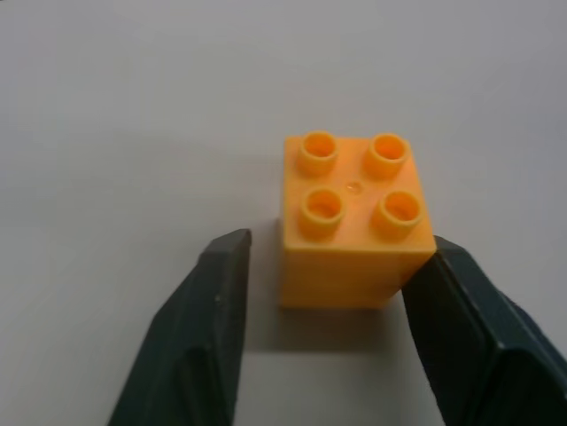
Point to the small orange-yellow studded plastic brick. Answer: x=354, y=222
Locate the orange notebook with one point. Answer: Not in this picture.
